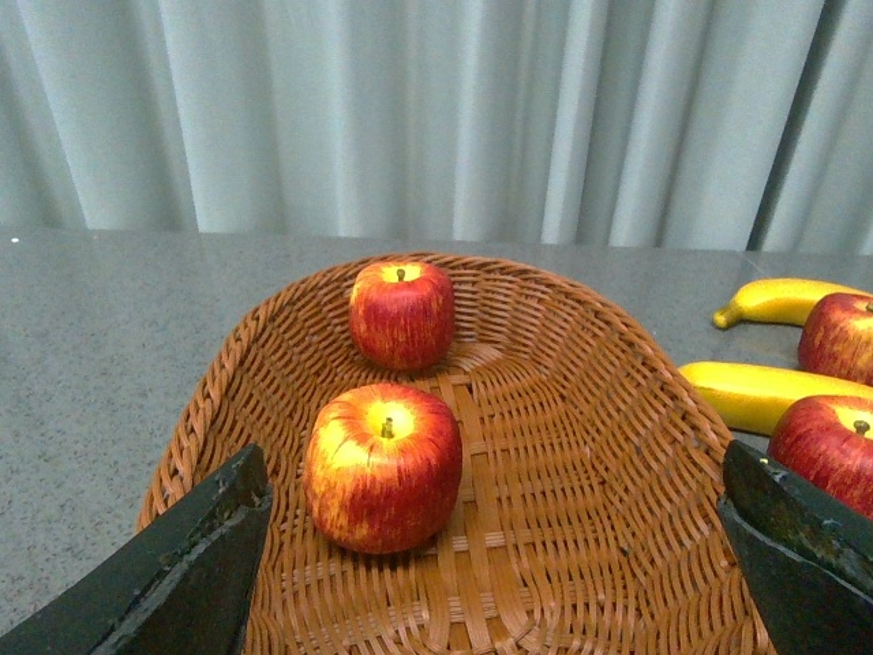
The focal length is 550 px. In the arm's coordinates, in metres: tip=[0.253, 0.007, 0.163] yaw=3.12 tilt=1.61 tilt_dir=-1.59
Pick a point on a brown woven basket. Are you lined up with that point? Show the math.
Brown woven basket: at (583, 545)
Spot straight below the gripper: below the picture
Offset right in the picture ~ 0.063 m
Offset up in the picture ~ 0.094 m
Picture right, in the arm's axes = (cos(yaw), sin(yaw)) = (cos(3.12), sin(3.12)) = (-1.000, 0.022)
Picture up, in the arm's axes = (-sin(yaw), cos(yaw)) = (-0.022, -1.000)
Move = offset right * picture right + offset up * picture up = 0.063 * (-1.000, 0.022) + 0.094 * (-0.022, -1.000) = (-0.065, -0.093) m
Target = tip + move = (0.253, 0.007) + (-0.065, -0.093) = (0.188, -0.086) m
Distance to move = sqrt((-0.065)**2 + (-0.093)**2) = 0.113 m
Lined up (within 0.02 m)? 0.113 >= 0.02, so no
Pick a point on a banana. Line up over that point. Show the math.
Banana: at (750, 395)
Spot straight below the gripper: below the picture
Offset right in the picture ~ 0.189 m
Offset up in the picture ~ 0.197 m
Picture right, in the arm's axes = (cos(yaw), sin(yaw)) = (cos(3.12), sin(3.12)) = (-1.000, 0.022)
Picture up, in the arm's axes = (-sin(yaw), cos(yaw)) = (-0.022, -1.000)
Move = offset right * picture right + offset up * picture up = 0.189 * (-1.000, 0.022) + 0.197 * (-0.022, -1.000) = (-0.193, -0.193) m
Target = tip + move = (0.253, 0.007) + (-0.193, -0.193) = (0.060, -0.186) m
Distance to move = sqrt((-0.193)**2 + (-0.193)**2) = 0.273 m
Lined up before the move (within 0.02 m)? 0.273 >= 0.02, so no
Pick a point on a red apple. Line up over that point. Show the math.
Red apple: at (823, 437)
Spot straight below the gripper: below the picture
Offset right in the picture ~ 0.175 m
Offset up in the picture ~ 0.122 m
Picture right, in the arm's axes = (cos(yaw), sin(yaw)) = (cos(3.12), sin(3.12)) = (-1.000, 0.022)
Picture up, in the arm's axes = (-sin(yaw), cos(yaw)) = (-0.022, -1.000)
Move = offset right * picture right + offset up * picture up = 0.175 * (-1.000, 0.022) + 0.122 * (-0.022, -1.000) = (-0.178, -0.118) m
Target = tip + move = (0.253, 0.007) + (-0.178, -0.118) = (0.075, -0.111) m
Distance to move = sqrt((-0.178)**2 + (-0.118)**2) = 0.214 m
Lined up before the move (within 0.02 m)? 0.214 >= 0.02, so no
